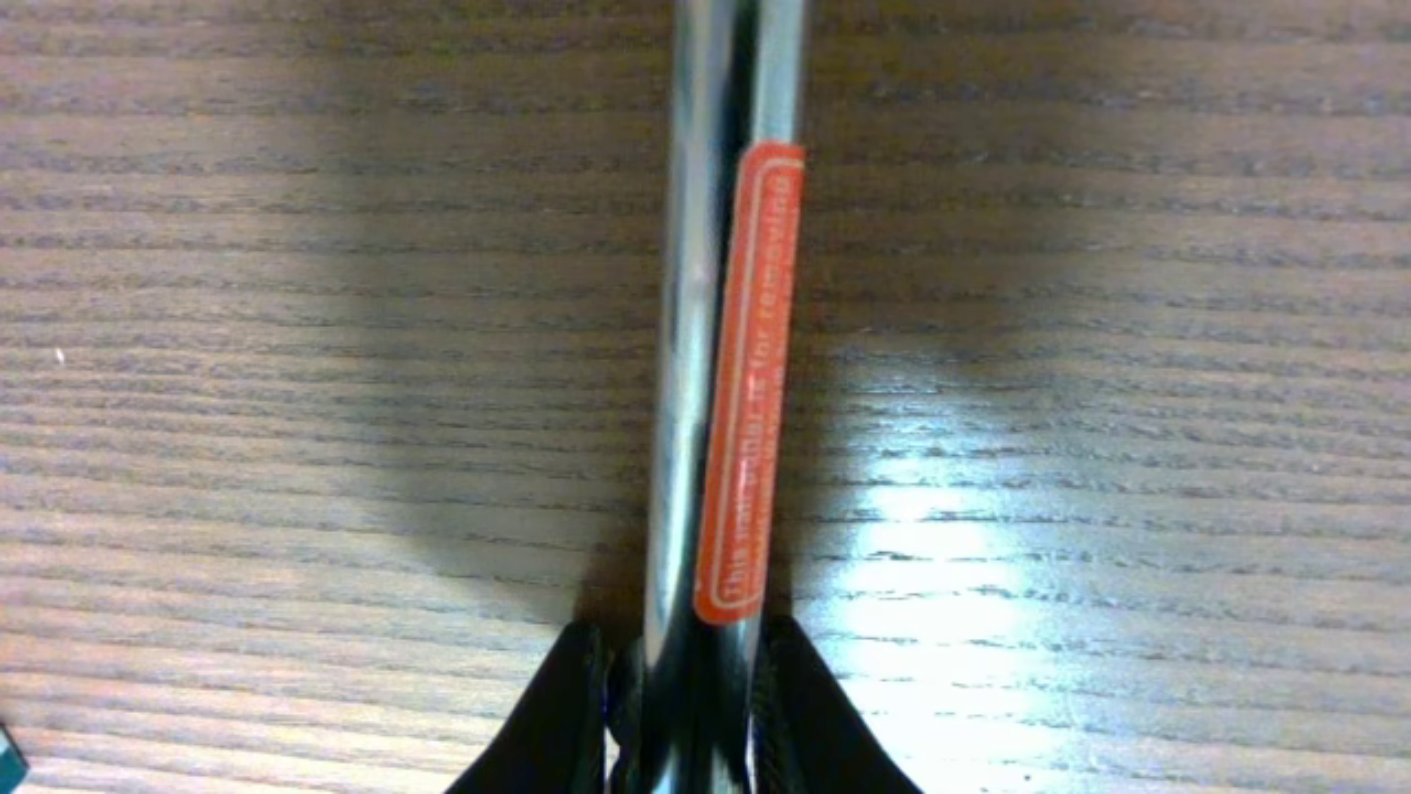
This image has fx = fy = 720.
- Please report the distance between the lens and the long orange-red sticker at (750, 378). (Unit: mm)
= 72
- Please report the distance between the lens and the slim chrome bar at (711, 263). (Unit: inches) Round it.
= 3
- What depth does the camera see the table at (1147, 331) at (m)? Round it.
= 0.08
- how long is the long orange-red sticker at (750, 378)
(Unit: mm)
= 50
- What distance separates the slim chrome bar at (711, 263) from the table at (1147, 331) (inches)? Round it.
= 2
